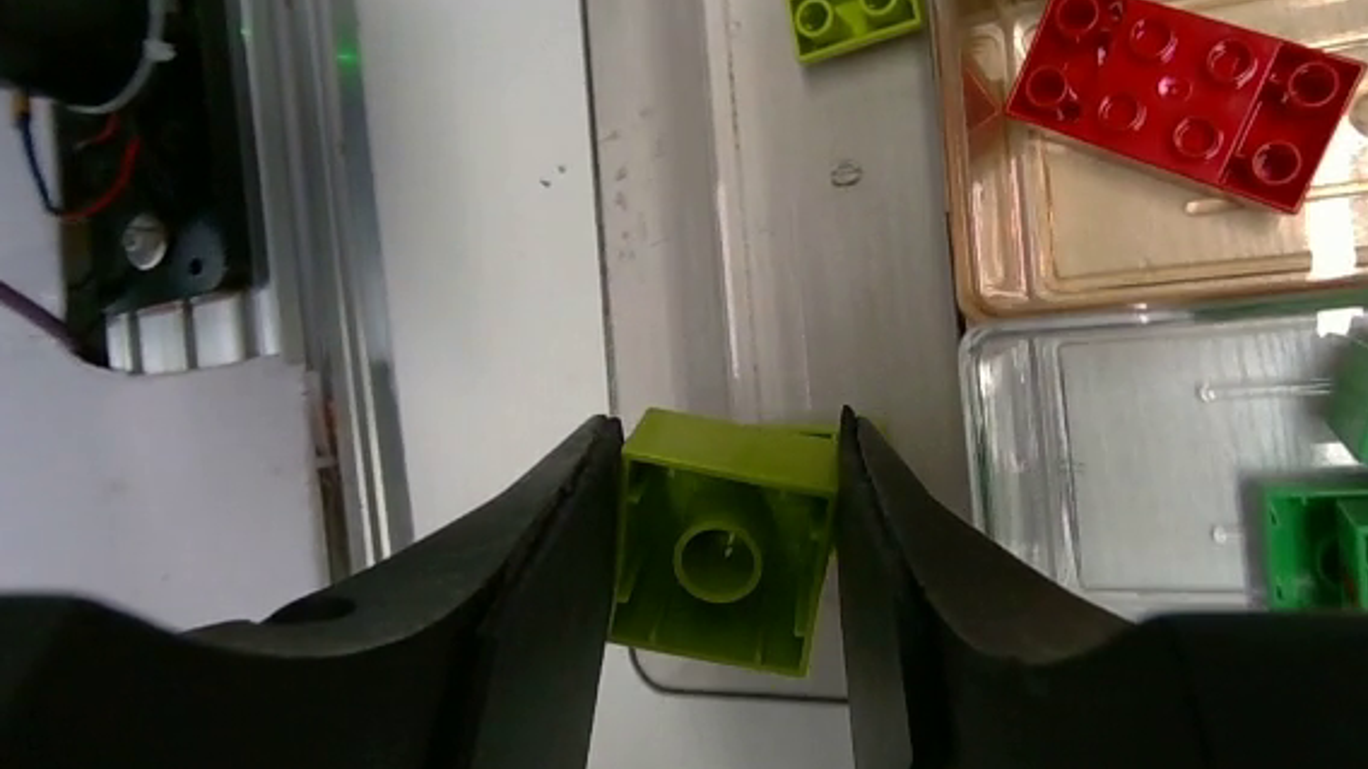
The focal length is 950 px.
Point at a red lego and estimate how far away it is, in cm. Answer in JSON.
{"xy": [1222, 107], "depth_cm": 19.1}
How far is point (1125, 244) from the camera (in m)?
0.217
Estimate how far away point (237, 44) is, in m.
0.326
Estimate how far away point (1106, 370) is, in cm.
21.8
